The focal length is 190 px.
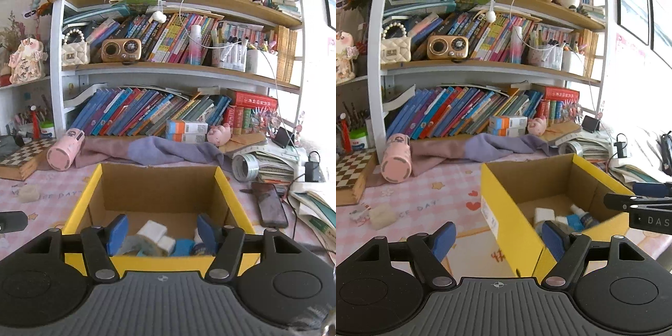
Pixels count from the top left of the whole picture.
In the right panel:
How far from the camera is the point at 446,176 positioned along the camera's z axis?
1.765 feet

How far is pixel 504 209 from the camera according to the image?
291 millimetres

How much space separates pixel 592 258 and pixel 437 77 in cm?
88.9

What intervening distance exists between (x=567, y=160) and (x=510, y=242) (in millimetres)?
261

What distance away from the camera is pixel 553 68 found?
0.658 meters

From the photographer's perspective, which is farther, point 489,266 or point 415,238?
point 489,266

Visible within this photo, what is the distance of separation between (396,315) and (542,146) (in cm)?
74.3

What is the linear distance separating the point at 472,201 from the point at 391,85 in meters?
0.666

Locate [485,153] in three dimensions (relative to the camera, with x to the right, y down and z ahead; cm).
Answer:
(-6.2, -4.7, 63.5)

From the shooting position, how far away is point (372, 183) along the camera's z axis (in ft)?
1.499

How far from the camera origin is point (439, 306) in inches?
1.76

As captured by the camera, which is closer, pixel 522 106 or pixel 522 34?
pixel 522 34

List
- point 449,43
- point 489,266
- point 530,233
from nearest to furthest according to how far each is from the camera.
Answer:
point 530,233, point 489,266, point 449,43

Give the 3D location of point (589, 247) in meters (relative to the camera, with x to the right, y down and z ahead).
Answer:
(0.042, 0.039, 0.083)

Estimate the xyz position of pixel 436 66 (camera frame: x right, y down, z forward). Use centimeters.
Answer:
(-22.1, -34.0, 55.3)

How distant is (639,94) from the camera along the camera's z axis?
132.8 centimetres

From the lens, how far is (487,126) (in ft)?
2.496

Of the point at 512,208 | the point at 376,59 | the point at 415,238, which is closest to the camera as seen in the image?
the point at 415,238

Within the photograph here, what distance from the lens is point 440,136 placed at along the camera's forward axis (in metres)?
0.710

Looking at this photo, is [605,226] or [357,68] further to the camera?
[357,68]

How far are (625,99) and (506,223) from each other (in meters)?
1.553

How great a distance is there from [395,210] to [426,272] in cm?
39.9

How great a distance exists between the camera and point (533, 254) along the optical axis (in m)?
0.216
